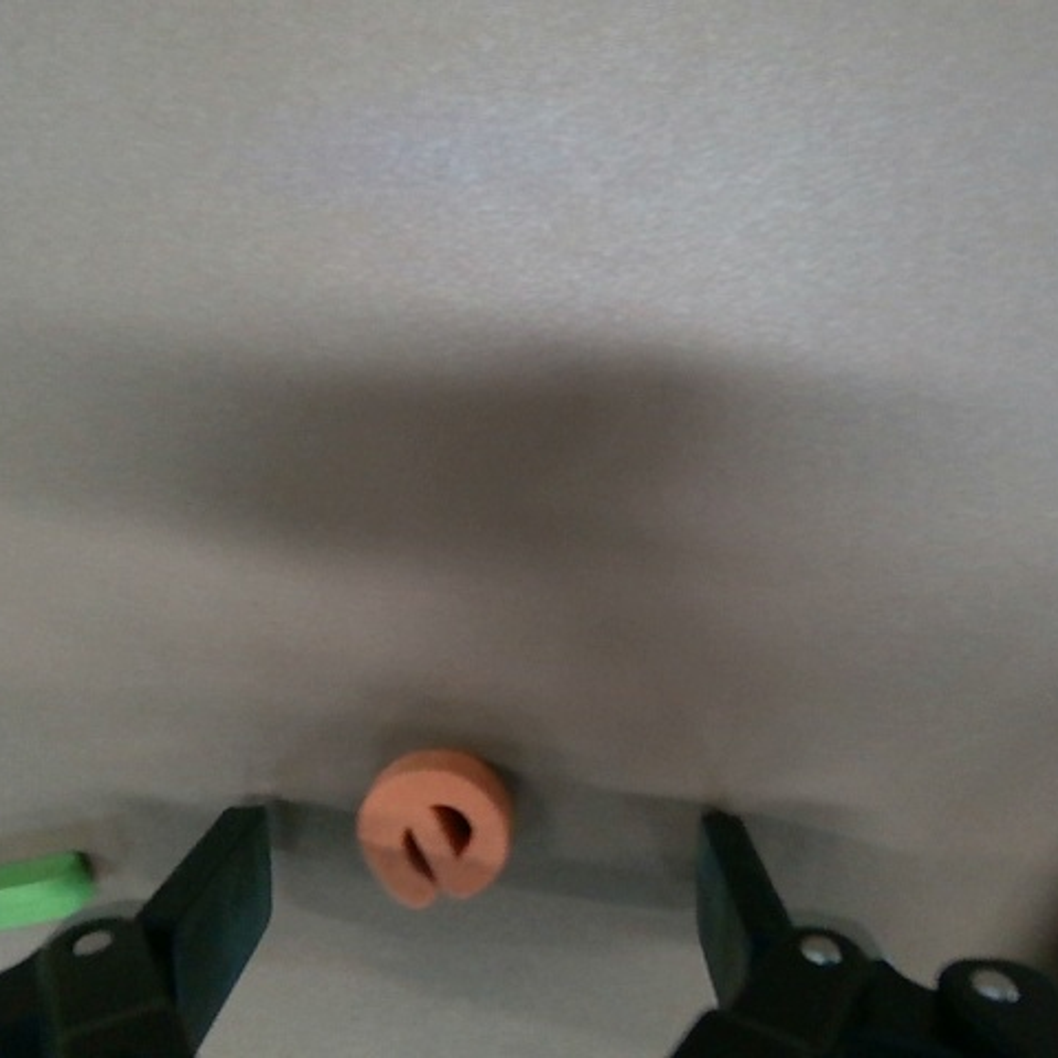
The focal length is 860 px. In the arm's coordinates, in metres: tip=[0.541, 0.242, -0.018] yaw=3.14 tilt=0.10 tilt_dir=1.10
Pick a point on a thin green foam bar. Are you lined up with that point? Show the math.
Thin green foam bar: pixel (38, 891)
Spot straight below the gripper: (489, 842)
Gap right in the image ≈ -0.078 m
Gap up in the image ≈ 0.001 m
Image right, in the arm's axes = (cos(yaw), sin(yaw)) = (cos(3.14), sin(3.14)) = (-1.000, 0.002)
Image up, in the arm's axes = (-sin(yaw), cos(yaw)) = (-0.002, -1.000)
Move = gap right × image right + gap up × image up = -0.078 × (-1.000, 0.002) + 0.001 × (-0.002, -1.000) = (0.078, -0.001) m
Goal = tip + move = (0.541, 0.242) + (0.078, -0.001) = (0.619, 0.241) m
Distance to move = √(0.078² + (-0.001)²) = 0.078 m
Lined up (within 0.02 m)? 0.078 ≥ 0.02, so no
